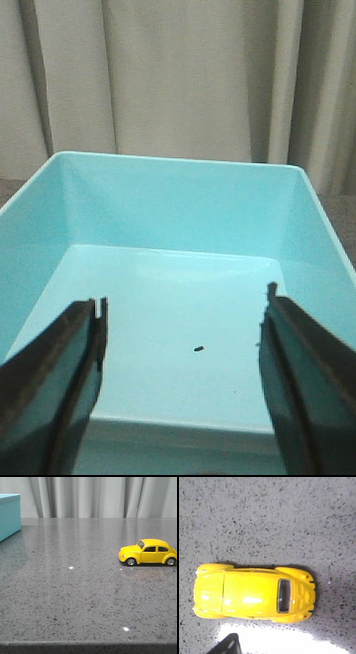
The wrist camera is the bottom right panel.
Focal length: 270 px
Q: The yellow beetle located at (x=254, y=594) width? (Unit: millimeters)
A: 41 mm
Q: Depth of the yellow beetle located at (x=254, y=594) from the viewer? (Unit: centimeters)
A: 20.8 cm
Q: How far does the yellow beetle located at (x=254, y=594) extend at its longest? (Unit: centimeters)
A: 10.3 cm
